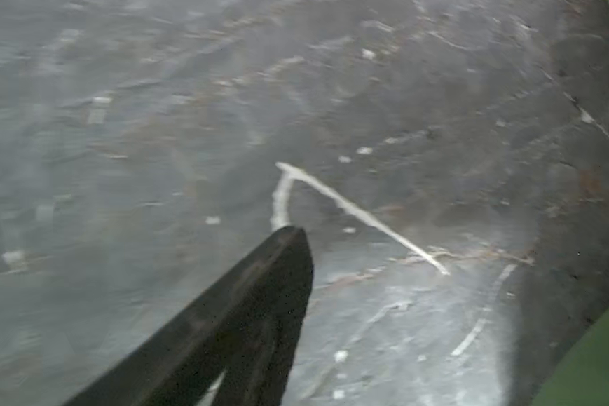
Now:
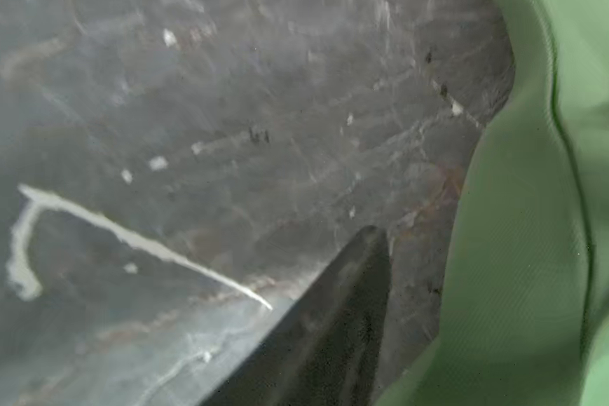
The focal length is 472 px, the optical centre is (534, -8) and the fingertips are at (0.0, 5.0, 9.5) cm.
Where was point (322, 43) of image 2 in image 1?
[476, 59]
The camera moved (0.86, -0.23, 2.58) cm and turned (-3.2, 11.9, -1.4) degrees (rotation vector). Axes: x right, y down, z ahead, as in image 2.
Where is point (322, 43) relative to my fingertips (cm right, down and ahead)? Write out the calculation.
Match in image 1: (476, 59)
Lens distortion: small
Corrected for the turn = (476, 59) rotated by (3.2, -11.9, 1.4) degrees = (372, 32)
Disparity in x = 372 - 322 = 50 px
Pixels from centre = 372 - 534 = -162 px
Depth = (focal length * move right - pixels from centre * move ahead) / disparity = (472 * 0.86 - (-162) * 2.58) / 50 = (405.92 - (-417.96)) / 50 = 823.88 / 50 = 16.5 cm
Right of the camera = (x - centre x) * depth / focal length = (322 - 534) * 16.5 / 472 = -7.4 cm
Down from the camera = (y - centre y) * depth / focal length = (43 - (-8)) * 16.5 / 472 = 1.8 cm
Offset = (right, down, depth) - fingertips = (-7.4, 1.8, 16.5) - (0.0, 5.0, 9.5) = (-7.4, -3.2, 7.0) cm
Would closing now pinch that exact spot? no
